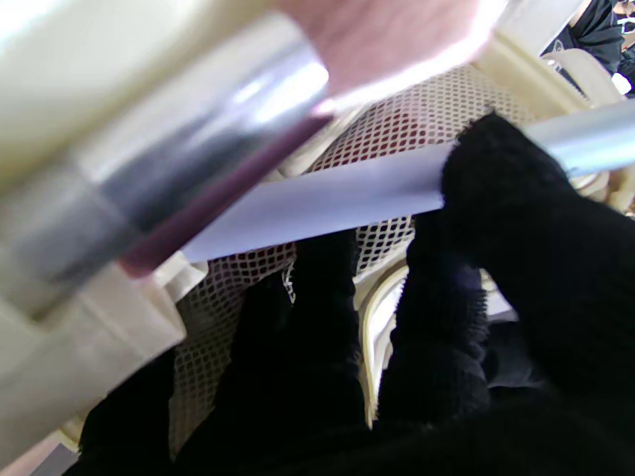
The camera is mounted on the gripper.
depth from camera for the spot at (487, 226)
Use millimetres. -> Somewhere near 75 millimetres.
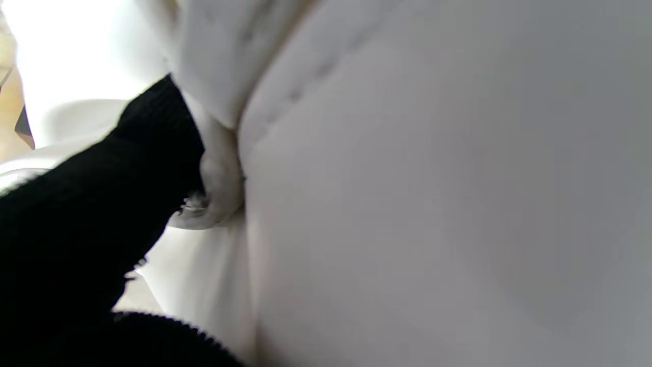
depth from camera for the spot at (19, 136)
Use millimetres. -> Somewhere near 699 millimetres.
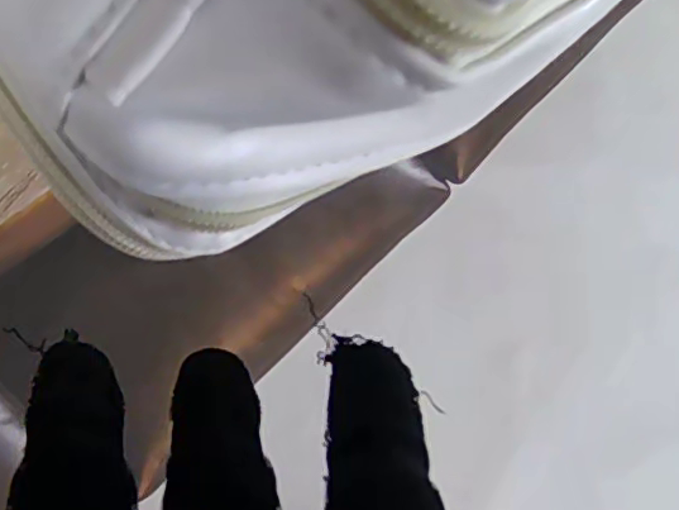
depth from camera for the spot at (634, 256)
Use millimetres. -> Somewhere near 702 millimetres.
